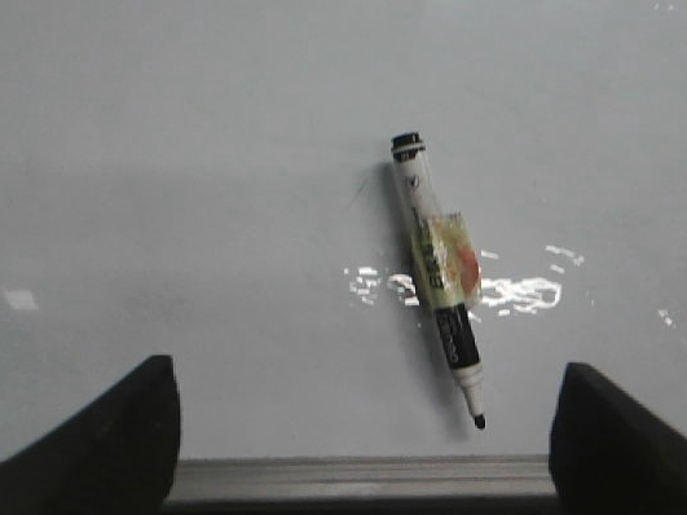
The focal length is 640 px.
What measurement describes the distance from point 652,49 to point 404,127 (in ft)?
0.427

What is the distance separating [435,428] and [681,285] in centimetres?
13.9

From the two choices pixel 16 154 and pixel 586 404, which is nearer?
pixel 586 404

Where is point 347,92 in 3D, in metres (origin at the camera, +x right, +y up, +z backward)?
(0.002, 0.079, -0.301)

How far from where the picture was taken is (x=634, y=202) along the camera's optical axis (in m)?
0.307

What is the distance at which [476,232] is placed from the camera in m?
0.304

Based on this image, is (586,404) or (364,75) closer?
(586,404)

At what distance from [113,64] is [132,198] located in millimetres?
63

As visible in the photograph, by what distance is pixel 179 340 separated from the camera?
29.7 centimetres

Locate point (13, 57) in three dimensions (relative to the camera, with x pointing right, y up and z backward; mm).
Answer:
(-150, 91, -295)

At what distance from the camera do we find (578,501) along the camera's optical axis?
10.4 cm

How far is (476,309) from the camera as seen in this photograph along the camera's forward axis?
0.998 feet

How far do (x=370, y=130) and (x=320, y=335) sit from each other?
0.100m

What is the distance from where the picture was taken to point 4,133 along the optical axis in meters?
0.294

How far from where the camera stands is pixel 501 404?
12.01 inches

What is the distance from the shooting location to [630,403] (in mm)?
94

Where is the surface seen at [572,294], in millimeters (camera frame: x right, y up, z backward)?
(111, -18, -306)

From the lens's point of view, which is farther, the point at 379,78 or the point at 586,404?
the point at 379,78

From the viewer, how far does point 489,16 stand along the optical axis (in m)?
0.304

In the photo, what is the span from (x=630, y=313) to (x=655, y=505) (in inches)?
9.78

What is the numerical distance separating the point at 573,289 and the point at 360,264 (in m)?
0.104
